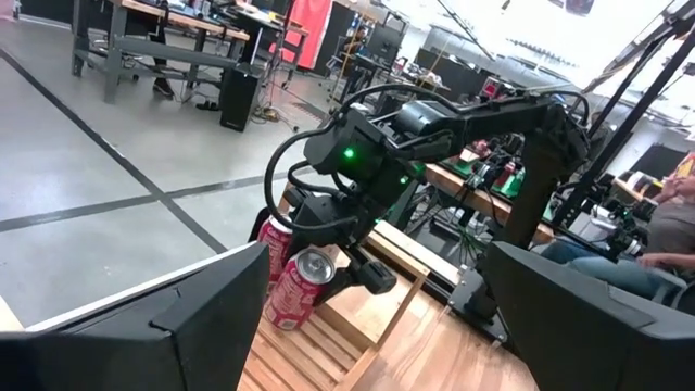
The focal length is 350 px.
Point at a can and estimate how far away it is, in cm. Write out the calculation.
Pixel: (298, 287)
Edge pixels: (280, 276), (315, 298)
Size in the image = sqrt((315 - 280)**2 + (298 - 276)**2) = 41 px
Physical size ~ 5.7 cm
Distance from the camera = focal length * physical size / size in the image = 350 * 5.7 / 41 = 48.7 cm
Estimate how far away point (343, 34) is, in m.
5.56
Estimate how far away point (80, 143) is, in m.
2.26
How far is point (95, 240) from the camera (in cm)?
161.2
